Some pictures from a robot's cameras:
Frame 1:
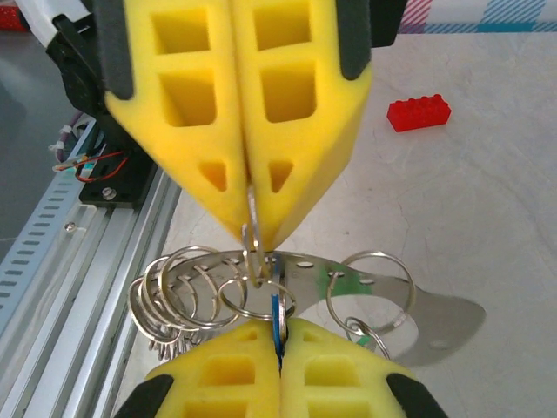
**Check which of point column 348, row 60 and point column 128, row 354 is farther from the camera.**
Point column 128, row 354

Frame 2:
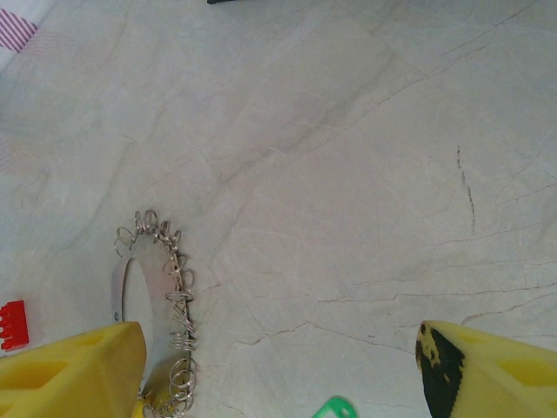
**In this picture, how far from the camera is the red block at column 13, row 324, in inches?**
18.9 in

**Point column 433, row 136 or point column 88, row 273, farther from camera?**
Point column 88, row 273

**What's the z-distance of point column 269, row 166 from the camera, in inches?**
9.7 in

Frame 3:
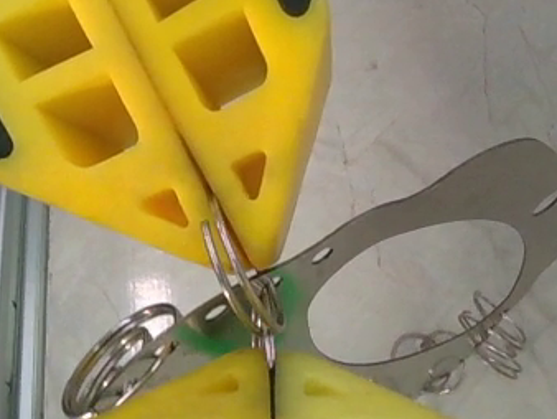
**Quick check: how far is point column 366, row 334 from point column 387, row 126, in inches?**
3.8 in

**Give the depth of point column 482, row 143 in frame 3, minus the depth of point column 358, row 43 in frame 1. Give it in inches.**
8.8 in

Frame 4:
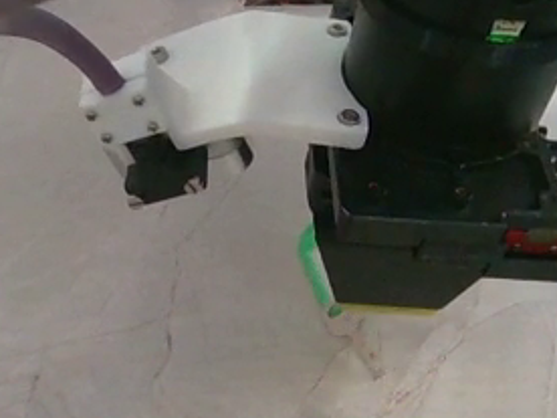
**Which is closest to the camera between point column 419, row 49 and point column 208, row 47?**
Point column 419, row 49

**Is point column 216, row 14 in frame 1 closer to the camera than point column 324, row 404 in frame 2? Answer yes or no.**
Yes

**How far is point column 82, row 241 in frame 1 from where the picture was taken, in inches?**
13.2 in

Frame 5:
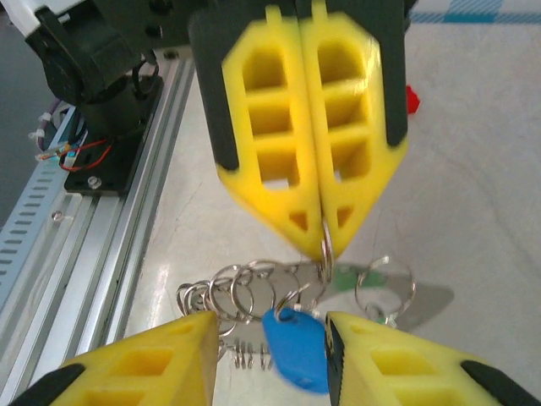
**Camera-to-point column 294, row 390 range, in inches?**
10.1 in

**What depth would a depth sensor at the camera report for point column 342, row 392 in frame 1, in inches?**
2.3 in

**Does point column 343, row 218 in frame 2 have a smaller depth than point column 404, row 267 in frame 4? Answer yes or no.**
Yes

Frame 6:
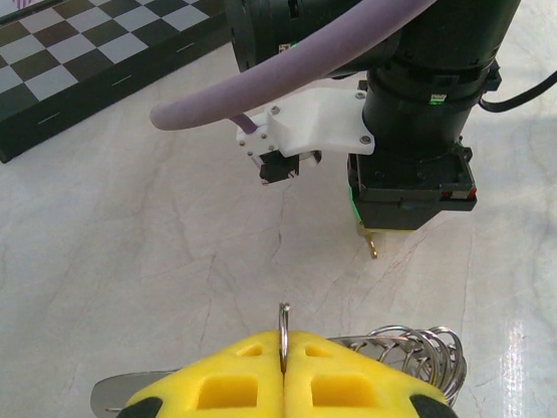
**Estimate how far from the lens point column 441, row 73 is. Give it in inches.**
6.9 in

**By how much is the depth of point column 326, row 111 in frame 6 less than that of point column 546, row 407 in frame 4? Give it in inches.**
2.7 in

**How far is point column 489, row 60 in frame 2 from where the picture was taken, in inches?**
6.7 in

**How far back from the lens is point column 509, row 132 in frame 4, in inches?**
8.6 in

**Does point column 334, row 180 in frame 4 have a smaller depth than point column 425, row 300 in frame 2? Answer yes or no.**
No

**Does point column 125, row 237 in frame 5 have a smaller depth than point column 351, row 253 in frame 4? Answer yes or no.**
No

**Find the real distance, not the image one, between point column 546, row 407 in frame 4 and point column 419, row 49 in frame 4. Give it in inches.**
6.5 in

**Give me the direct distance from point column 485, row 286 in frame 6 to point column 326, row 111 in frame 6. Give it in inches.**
6.8 in

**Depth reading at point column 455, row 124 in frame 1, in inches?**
16.0 in

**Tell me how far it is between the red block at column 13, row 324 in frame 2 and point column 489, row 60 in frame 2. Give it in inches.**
24.3 in

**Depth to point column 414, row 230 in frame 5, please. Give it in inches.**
13.0 in

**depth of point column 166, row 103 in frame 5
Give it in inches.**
17.1 in

